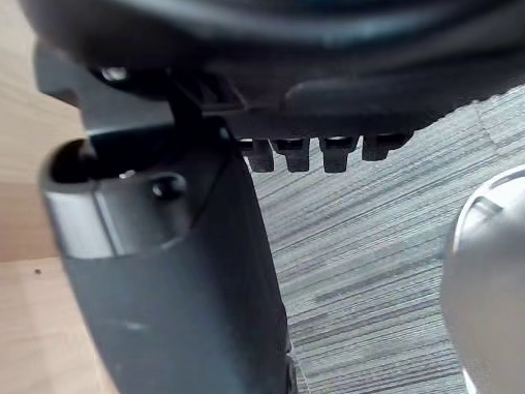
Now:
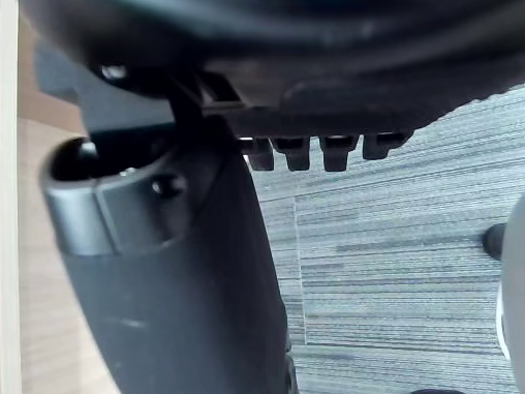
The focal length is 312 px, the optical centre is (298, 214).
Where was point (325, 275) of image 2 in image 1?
[312, 329]
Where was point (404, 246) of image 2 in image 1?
[379, 281]
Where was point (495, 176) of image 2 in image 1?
[440, 192]
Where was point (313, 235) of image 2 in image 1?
[290, 292]
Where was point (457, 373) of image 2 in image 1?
[467, 393]
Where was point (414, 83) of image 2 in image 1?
on the gripper
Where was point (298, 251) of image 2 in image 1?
hidden
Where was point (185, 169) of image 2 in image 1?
on the gripper
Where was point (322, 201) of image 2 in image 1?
[289, 256]
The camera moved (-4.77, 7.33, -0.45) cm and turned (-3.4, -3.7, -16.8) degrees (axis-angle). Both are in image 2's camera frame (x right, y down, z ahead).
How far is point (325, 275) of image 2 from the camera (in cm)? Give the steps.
In image 1: (312, 329)
Lens distortion: small
Corrected for the turn = (312, 329) rotated by (3.4, 3.7, 16.8) degrees = (301, 311)
Parallax in y = 311 - 275 = 36 px
Pixels from centre = 311 - 214 = 97 px
Depth = (focal length * move down - pixels from centre * move ahead) / parallax = (312 * 7.33 - 97 * (-0.45)) / 36 = (2286.96 - (-43.65)) / 36 = 2330.61 / 36 = 64.7 cm
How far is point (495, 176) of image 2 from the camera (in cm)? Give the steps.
In image 1: (440, 192)
Lens distortion: small
Corrected for the turn = (440, 192) rotated by (3.4, 3.7, 16.8) degrees = (468, 219)
Parallax in y = 219 - 176 = 43 px
Pixels from centre = 219 - 214 = 5 px
Depth = (focal length * move down - pixels from centre * move ahead) / parallax = (312 * 7.33 - 5 * (-0.45)) / 43 = (2286.96 - (-2.25)) / 43 = 2289.21 / 43 = 53.2 cm
